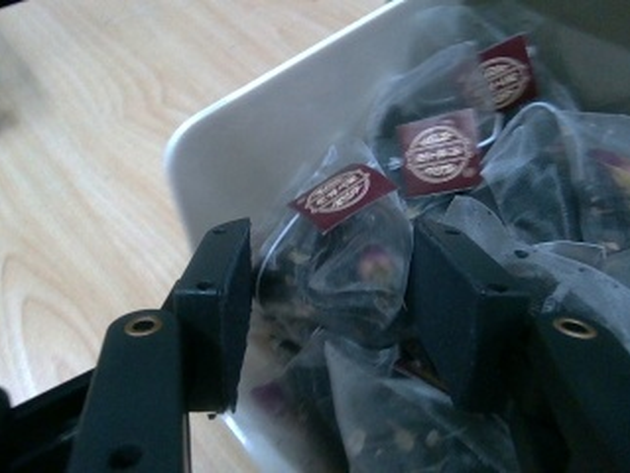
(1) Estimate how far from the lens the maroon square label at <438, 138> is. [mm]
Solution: 114 mm.
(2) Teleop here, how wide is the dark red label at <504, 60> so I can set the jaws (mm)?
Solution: 13 mm.
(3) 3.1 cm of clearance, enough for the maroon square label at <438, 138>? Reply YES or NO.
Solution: YES.
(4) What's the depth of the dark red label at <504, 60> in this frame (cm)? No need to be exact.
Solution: 11 cm.
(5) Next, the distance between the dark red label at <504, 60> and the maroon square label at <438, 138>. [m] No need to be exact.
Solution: 0.03 m.
